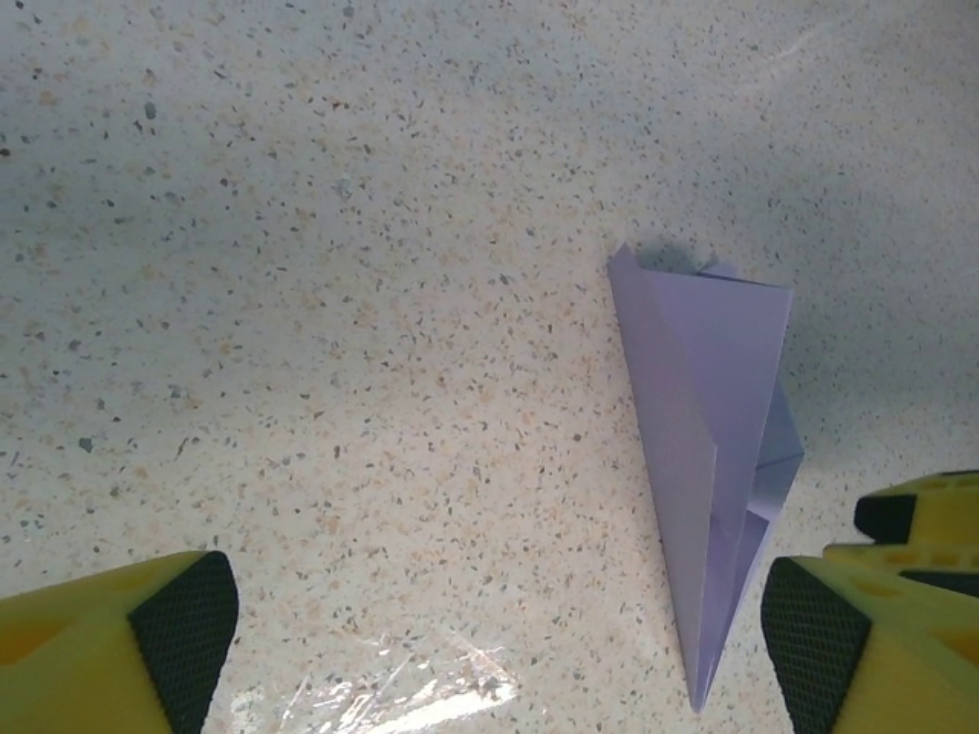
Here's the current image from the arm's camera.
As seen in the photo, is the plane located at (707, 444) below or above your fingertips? In the photo, the plane located at (707, 444) is above the fingertips.
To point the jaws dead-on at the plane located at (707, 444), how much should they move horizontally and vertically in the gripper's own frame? In the gripper frame, pointing the fingers straight at the plane located at (707, 444) calls for a shift of 8.4 cm to the right and 6.4 cm down.
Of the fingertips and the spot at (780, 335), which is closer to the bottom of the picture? The fingertips are closer to the bottom edge than the spot at (780, 335).
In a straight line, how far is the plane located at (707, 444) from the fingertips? Distance from the claw tips to the plane located at (707, 444) is estimated at 17.0 cm.
